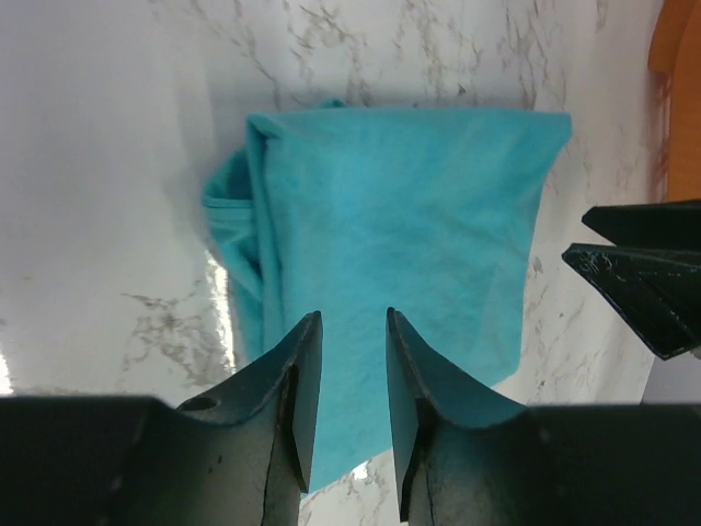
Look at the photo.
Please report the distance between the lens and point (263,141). 17.2 centimetres
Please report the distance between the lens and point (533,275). 37.6 centimetres
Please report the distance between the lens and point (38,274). 15.8 centimetres
